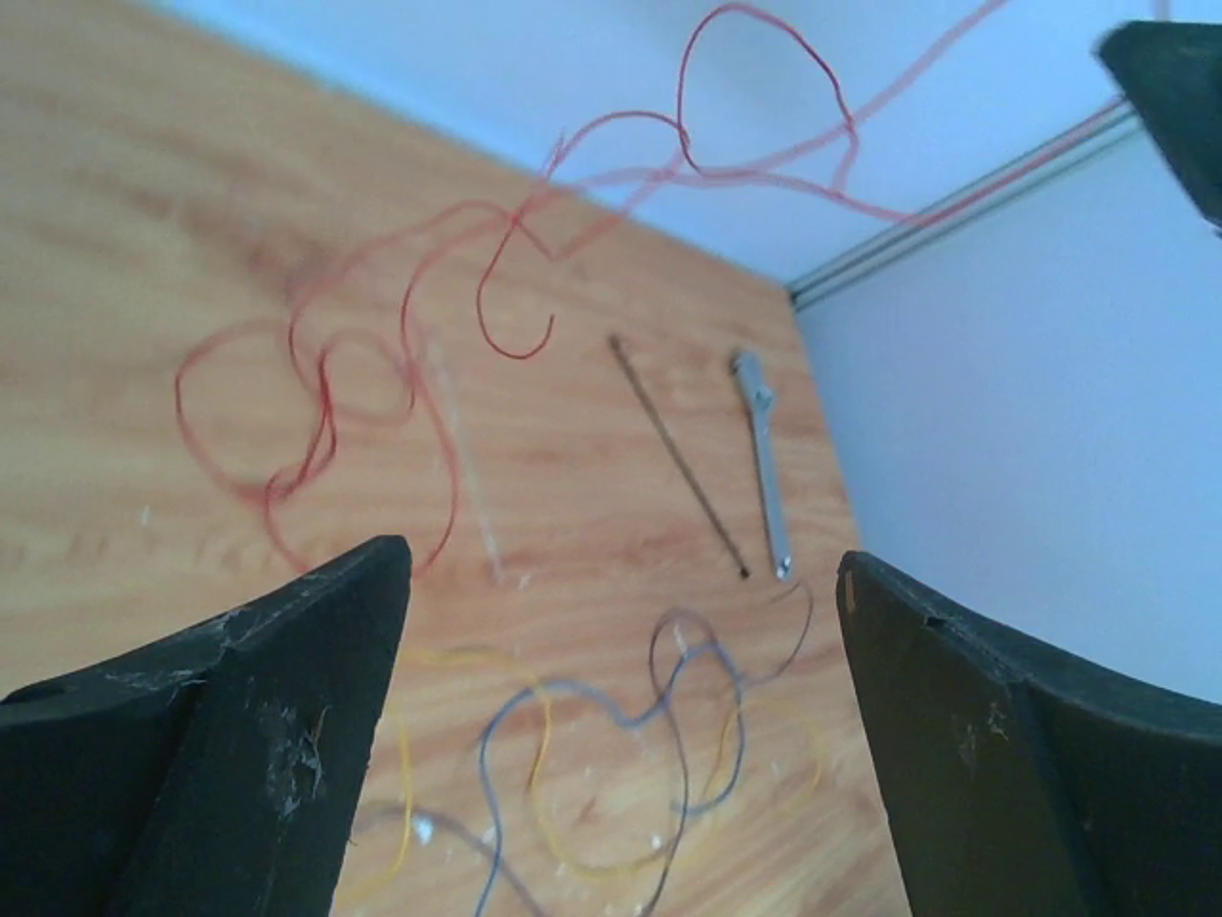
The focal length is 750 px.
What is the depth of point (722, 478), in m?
0.710
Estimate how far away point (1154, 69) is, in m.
0.258
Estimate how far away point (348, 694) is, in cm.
11.8
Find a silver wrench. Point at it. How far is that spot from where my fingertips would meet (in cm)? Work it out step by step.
Where the fingertips would meet: at (619, 558), depth ≈ 14.9 cm
Silver wrench: at (749, 371), depth ≈ 79.2 cm
Forward = object depth − fingertip depth = 79.2 − 14.9 = 64.3 cm
Right of the fingertips ≈ 13.5 cm
Down from the fingertips ≈ -11.8 cm
Total distance = √(forward² + right² + down²) = √(64.3² + 13.5² + (-11.8)²) = 66.8 cm
